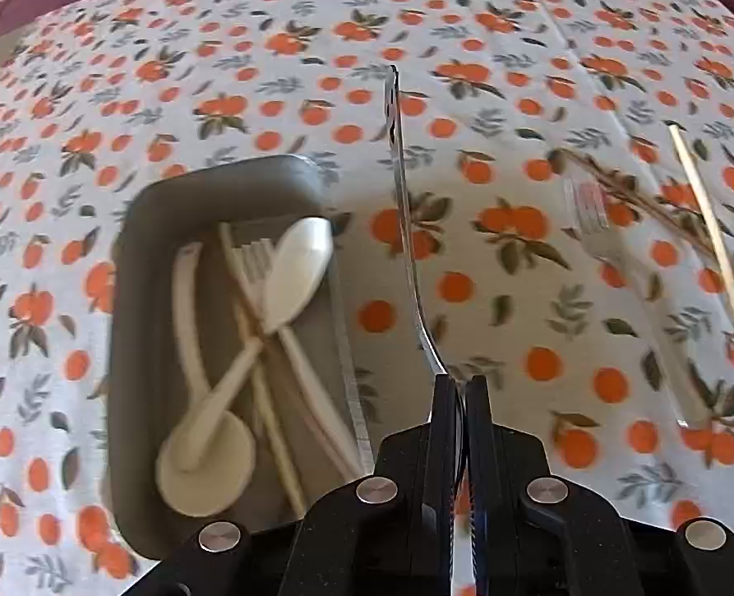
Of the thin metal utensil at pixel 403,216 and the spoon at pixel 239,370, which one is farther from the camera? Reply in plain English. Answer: The thin metal utensil is the more distant one.
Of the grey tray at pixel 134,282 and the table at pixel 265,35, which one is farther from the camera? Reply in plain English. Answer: The table is the more distant one.
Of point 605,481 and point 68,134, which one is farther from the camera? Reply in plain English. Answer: Point 68,134 is the more distant one.
